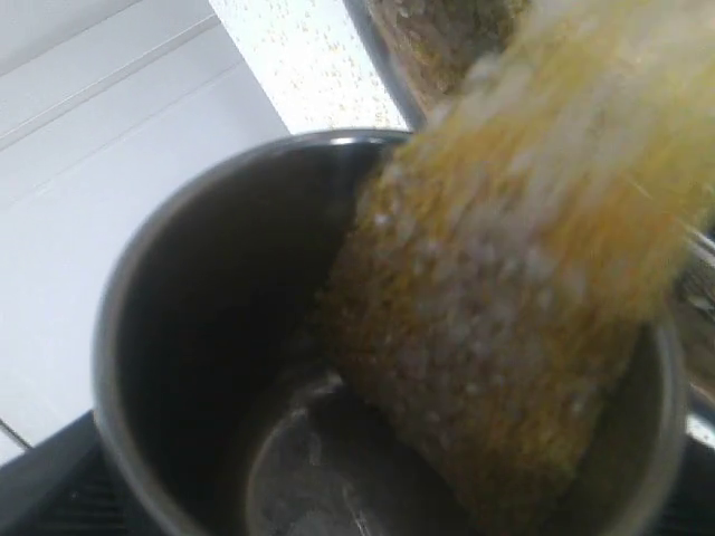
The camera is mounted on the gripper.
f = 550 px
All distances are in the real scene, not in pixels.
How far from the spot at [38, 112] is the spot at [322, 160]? I'd say 72.5 centimeters.
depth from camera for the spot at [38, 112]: 69.7 centimeters from the camera.
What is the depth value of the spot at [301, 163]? Roughly 10.4 centimeters.
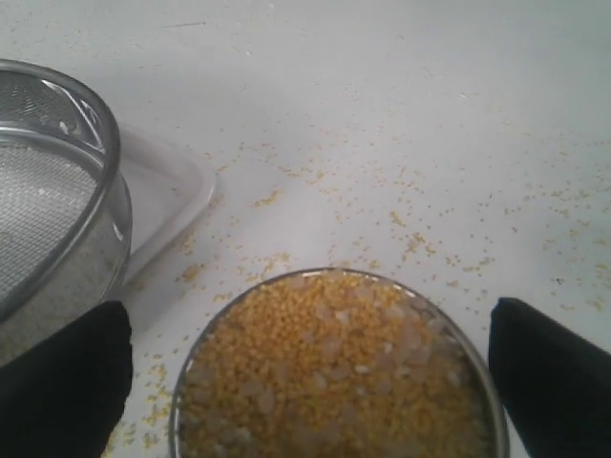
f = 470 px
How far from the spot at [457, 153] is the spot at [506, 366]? I'd say 19.8 centimeters.
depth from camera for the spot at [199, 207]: 22.9 centimeters from the camera.
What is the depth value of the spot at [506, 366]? Roughly 11.0 centimeters.
